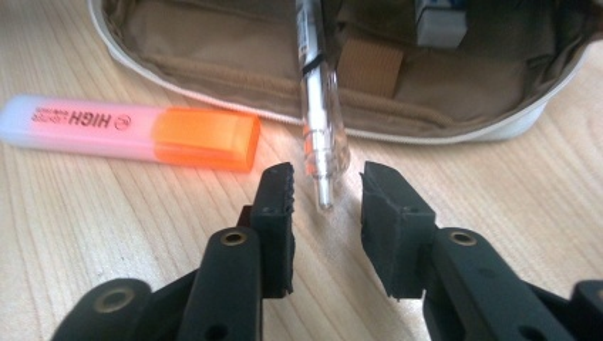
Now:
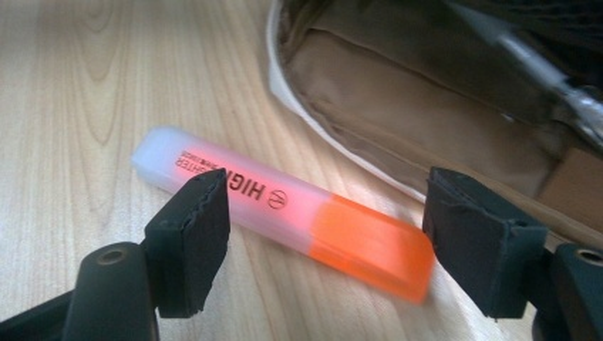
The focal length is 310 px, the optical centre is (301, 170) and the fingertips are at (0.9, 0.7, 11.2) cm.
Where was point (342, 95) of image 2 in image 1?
[171, 45]
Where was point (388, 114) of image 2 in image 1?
[213, 51]
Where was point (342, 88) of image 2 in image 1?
[170, 39]
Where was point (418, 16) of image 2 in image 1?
out of view
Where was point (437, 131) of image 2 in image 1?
[251, 54]
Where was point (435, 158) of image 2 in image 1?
[251, 75]
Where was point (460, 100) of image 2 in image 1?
[266, 25]
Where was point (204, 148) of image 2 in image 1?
[55, 101]
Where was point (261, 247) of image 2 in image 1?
[125, 169]
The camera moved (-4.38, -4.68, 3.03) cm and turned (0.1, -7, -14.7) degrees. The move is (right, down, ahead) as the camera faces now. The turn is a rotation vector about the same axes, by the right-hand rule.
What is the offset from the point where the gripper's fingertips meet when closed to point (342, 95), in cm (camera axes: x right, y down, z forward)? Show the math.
Same point in image 1: (171, 45)
Lens distortion: small
Without the rotation = (171, 45) rotated by (-0.1, 7, 14.7) degrees = (247, 27)
Parallax in x = 247 − 342 = -95 px
Pixels from centre = 247 − 301 = -54 px
Depth = (focal length × move right − pixels from centre × move ahead) / parallax = (310 × (-4.38) − (-54) × 3.03) / (-95) = (-1357.8 − (-163.62)) / (-95) = -1194.18 / (-95) = 12.6 cm
Right of the camera = (x − centre x) × depth / focal length = (342 − 301) × 12.6 / 310 = 1.7 cm
Down from the camera = (y − centre y) × depth / focal length = (95 − 170) × 12.6 / 310 = -3.0 cm
Offset = (right, down, depth) − fingertips = (1.7, -3.0, 12.6) − (0.9, 0.7, 11.2) = (0.8, -3.7, 1.4) cm
Is that point where the fingertips would close? no
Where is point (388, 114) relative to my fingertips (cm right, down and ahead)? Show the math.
Same point in image 1: (213, 51)
Lens distortion: small
Without the rotation = (213, 51) rotated by (-0.1, 7, 14.7) degrees = (284, 41)
Parallax in x = 284 − 388 = -104 px
Pixels from centre = 284 − 301 = -17 px
Depth = (focal length × move right − pixels from centre × move ahead) / parallax = (310 × (-4.38) − (-17) × 3.03) / (-104) = (-1357.8 − (-51.51)) / (-104) = -1306.29 / (-104) = 12.6 cm
Right of the camera = (x − centre x) × depth / focal length = (388 − 301) × 12.6 / 310 = 3.5 cm
Down from the camera = (y − centre y) × depth / focal length = (114 − 170) × 12.6 / 310 = -2.3 cm
Offset = (right, down, depth) − fingertips = (3.5, -2.3, 12.6) − (0.9, 0.7, 11.2) = (2.6, -3.0, 1.4) cm
Is that point where the fingertips would close? no
